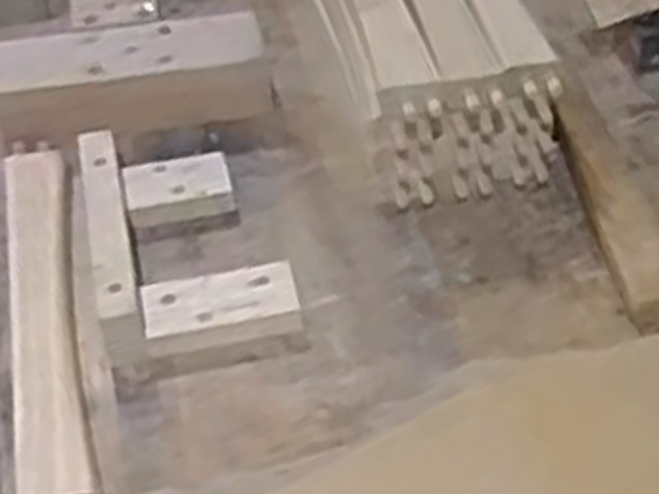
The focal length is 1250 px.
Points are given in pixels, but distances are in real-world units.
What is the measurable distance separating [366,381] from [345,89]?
0.34 metres

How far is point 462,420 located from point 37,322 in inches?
11.96

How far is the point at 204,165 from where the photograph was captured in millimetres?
1039

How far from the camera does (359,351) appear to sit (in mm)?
899

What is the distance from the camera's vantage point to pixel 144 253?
99.3cm

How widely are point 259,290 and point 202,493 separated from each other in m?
0.18

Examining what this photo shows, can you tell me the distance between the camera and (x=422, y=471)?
812 millimetres

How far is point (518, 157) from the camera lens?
101.5 centimetres

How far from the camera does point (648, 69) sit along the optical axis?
1.10 m

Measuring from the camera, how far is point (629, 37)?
1.12m

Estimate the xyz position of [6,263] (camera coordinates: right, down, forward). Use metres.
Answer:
(-0.238, 0.012, 0.962)

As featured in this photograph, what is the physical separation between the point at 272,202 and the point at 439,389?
239 millimetres

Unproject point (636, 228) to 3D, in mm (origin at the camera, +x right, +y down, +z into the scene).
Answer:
(238, -14, 954)

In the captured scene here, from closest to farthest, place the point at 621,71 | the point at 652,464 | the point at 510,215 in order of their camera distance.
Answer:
the point at 652,464 < the point at 510,215 < the point at 621,71

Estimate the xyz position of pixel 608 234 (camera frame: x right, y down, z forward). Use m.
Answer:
(0.213, -0.010, 0.947)

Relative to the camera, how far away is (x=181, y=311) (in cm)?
91.9

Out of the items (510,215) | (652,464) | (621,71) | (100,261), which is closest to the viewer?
(652,464)

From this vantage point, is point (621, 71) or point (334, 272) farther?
point (621, 71)

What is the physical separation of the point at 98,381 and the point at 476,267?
290mm

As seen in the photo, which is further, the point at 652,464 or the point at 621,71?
the point at 621,71

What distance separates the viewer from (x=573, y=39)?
1.18m

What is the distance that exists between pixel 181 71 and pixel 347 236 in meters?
0.22

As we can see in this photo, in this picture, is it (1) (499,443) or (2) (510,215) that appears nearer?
(1) (499,443)
